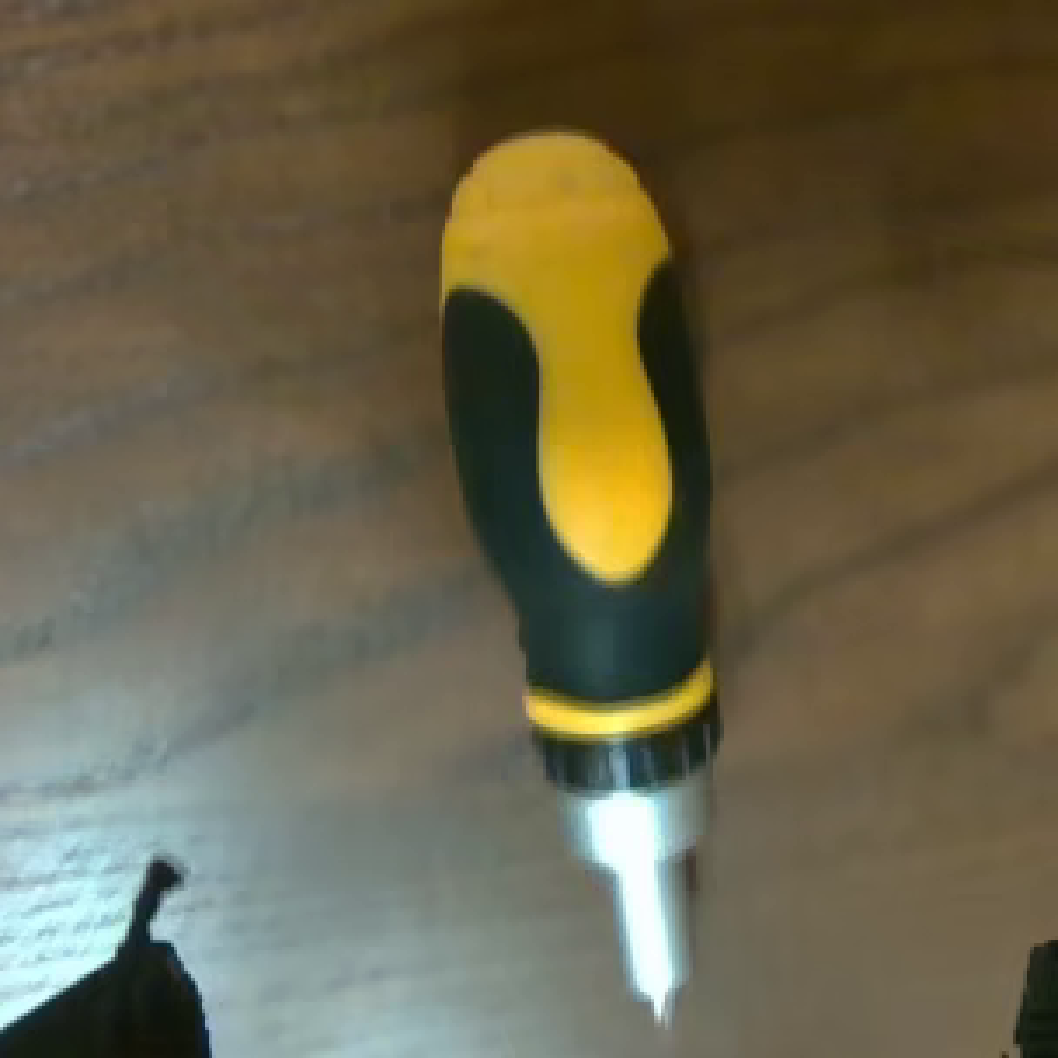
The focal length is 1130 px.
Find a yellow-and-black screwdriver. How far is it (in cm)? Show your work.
Position in the image: (569, 367)
Opposite edges: (510, 592), (706, 559)
Size in pixels = sqrt((706 - 510)^2 + (592 - 559)^2) = 199 px
Real size ≈ 2.3 cm
Distance from the camera = focal length * real size / size in pixels = 1130 * 2.3 / 199 = 13.1 cm
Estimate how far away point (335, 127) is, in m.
0.14
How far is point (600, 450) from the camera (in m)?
0.12
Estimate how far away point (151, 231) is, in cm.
13.8
